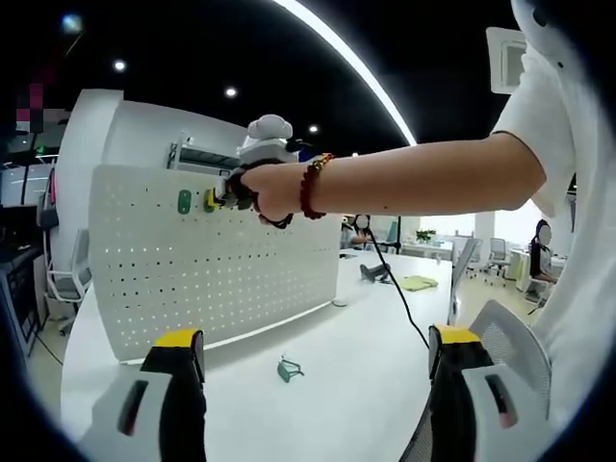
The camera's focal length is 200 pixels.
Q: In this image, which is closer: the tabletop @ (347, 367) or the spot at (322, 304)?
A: The tabletop @ (347, 367), it seems.
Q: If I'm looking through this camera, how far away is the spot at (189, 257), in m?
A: Roughly 0.334 m from the viewpoint.
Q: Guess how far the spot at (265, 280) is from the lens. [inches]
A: About 19.1 in.
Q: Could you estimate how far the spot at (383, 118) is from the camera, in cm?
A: 319.8 cm, roughly.
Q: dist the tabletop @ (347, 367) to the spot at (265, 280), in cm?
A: Around 28.1 cm, point to point.
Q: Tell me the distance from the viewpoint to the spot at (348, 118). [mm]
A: Estimated at 3342 mm.
